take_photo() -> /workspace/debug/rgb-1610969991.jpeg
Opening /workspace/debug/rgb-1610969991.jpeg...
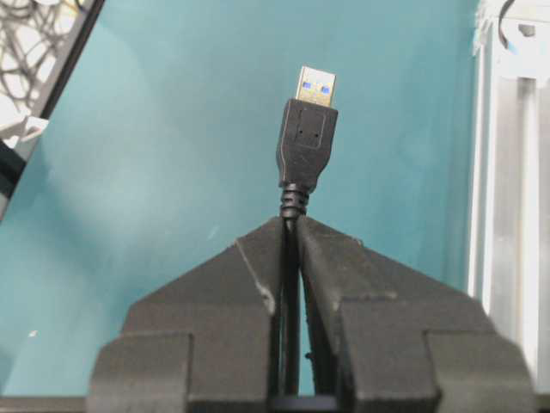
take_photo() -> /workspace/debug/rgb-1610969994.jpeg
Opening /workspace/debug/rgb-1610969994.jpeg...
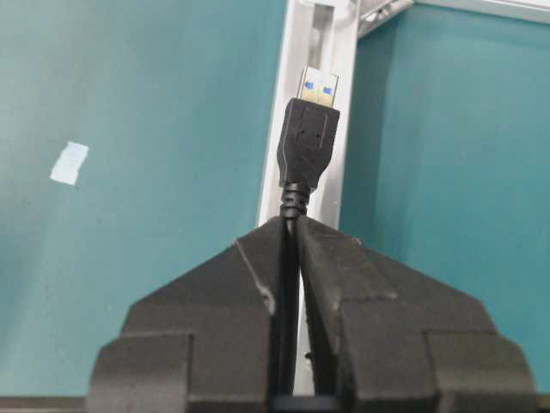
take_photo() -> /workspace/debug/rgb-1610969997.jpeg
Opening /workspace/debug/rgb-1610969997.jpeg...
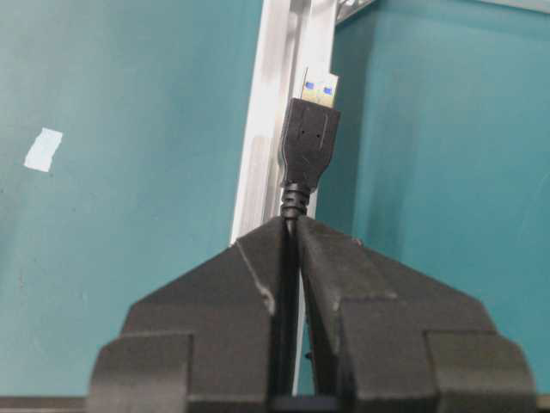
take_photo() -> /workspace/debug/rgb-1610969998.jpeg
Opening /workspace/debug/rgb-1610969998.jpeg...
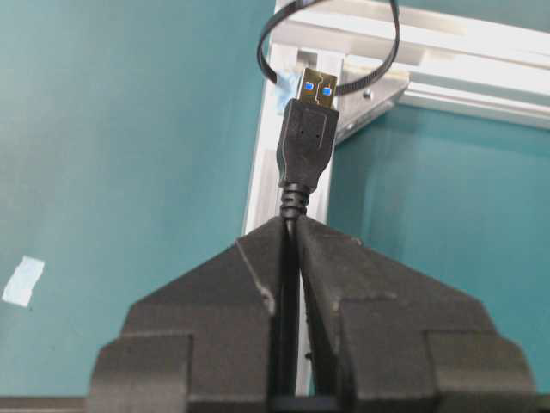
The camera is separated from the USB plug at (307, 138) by 161 mm.
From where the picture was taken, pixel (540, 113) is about 243 mm away.
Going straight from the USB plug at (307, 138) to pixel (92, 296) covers 108 mm.
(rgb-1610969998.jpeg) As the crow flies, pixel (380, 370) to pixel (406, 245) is 169 mm.
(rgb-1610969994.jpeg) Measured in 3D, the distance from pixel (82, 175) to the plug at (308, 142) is 114 mm.
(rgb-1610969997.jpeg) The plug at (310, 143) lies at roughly 161 mm from the camera.
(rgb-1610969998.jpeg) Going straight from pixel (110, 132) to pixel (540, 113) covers 185 mm.
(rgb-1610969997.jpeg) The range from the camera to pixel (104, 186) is 227 mm.
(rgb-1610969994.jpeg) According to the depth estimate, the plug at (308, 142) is 161 mm from the camera.
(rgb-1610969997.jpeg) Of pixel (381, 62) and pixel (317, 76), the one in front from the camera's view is pixel (317, 76).
